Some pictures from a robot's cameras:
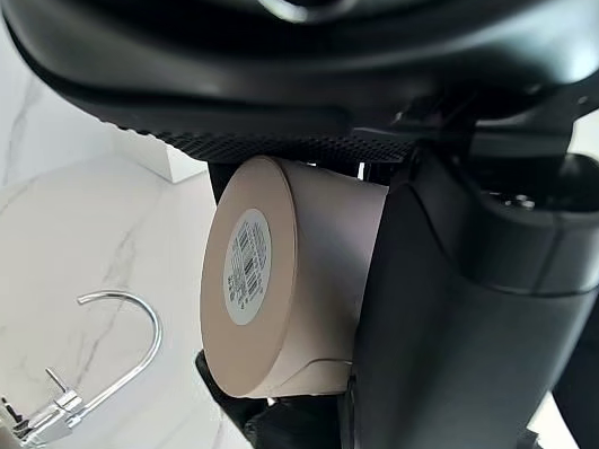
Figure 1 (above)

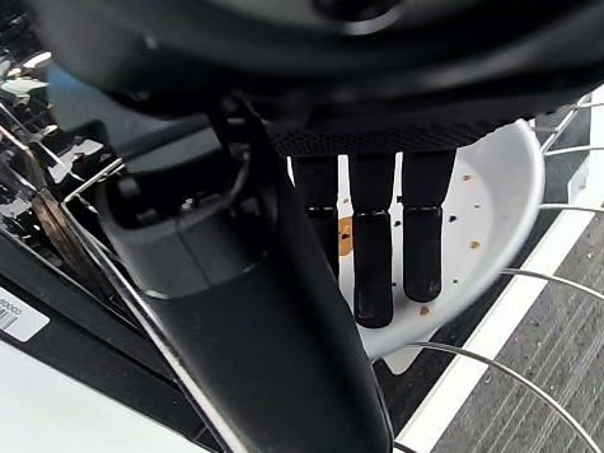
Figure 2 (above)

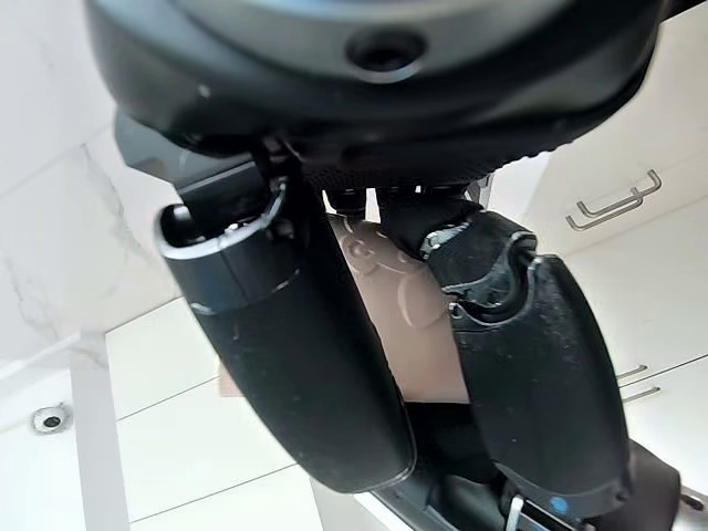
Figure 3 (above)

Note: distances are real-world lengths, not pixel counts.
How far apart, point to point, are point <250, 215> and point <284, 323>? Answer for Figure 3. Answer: 23 mm
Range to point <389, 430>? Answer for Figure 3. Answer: 89 mm
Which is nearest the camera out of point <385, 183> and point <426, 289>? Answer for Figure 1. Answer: point <426, 289>
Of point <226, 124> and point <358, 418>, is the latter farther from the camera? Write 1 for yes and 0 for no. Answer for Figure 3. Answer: 1
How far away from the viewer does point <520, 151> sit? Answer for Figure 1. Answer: 57 mm
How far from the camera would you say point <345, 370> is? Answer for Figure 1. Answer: 86 mm
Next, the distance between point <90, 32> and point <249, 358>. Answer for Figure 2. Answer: 48 mm
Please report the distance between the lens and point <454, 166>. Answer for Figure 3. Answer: 68 mm
